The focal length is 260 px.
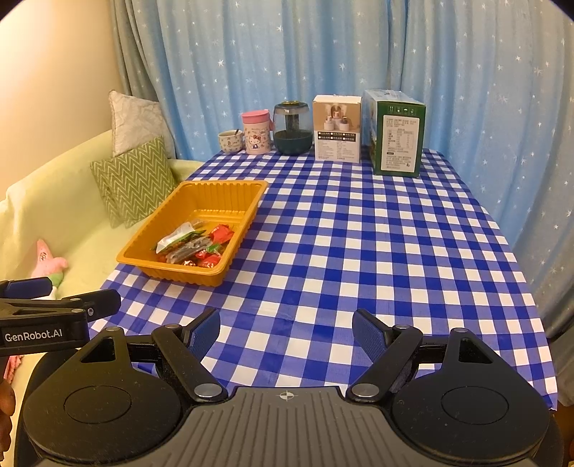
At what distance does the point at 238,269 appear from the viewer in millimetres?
448

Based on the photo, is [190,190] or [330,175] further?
[330,175]

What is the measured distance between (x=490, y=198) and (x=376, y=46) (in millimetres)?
703

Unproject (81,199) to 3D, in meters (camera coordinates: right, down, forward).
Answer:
(-1.056, -0.253, 1.073)

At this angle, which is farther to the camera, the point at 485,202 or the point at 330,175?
the point at 485,202

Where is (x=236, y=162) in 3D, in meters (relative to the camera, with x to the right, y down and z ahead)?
(-0.155, -0.270, 0.803)

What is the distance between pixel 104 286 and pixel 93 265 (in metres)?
0.75

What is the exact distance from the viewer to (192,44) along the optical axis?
99.7 cm

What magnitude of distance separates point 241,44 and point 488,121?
3.306ft

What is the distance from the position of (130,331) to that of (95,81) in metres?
1.62

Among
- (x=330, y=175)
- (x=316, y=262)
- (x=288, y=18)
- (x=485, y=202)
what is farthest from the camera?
(x=485, y=202)

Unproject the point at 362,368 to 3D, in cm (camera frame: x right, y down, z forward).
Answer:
(9.3, 14.5, 29.5)

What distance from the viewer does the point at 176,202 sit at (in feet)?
1.79

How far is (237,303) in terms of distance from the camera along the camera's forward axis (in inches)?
15.49

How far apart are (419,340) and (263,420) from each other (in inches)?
2.30

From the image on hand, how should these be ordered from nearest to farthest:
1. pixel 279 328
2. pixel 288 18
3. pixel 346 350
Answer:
pixel 346 350 < pixel 279 328 < pixel 288 18

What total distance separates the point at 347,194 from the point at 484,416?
1.942ft

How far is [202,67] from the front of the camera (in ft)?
3.47

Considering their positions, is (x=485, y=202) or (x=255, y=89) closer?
(x=485, y=202)

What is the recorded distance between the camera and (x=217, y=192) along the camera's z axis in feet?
1.86

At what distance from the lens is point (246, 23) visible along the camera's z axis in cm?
80.2

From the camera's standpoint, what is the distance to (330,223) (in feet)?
1.71

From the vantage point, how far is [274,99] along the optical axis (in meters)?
1.00
